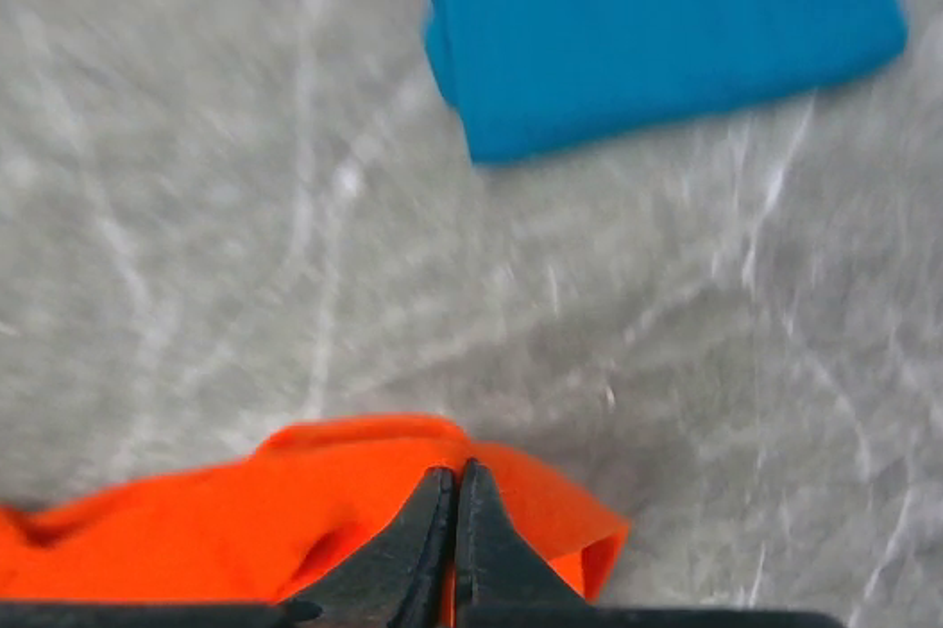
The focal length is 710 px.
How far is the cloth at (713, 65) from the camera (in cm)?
34.1
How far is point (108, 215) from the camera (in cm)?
41.7
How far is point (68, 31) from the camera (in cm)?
43.8
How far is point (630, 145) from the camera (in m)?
0.360
